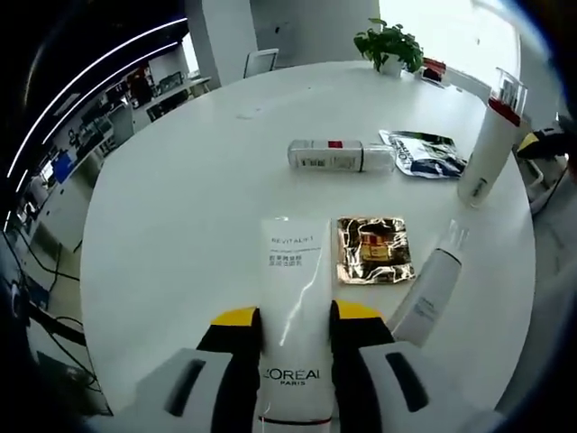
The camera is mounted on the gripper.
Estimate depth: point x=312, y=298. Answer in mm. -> 108
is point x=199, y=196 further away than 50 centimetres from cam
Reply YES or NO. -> NO
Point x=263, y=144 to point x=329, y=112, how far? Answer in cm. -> 16.0
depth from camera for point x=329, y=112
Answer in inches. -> 12.9
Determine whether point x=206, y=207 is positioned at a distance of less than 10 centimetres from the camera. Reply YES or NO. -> NO
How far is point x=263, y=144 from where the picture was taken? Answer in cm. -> 27.0
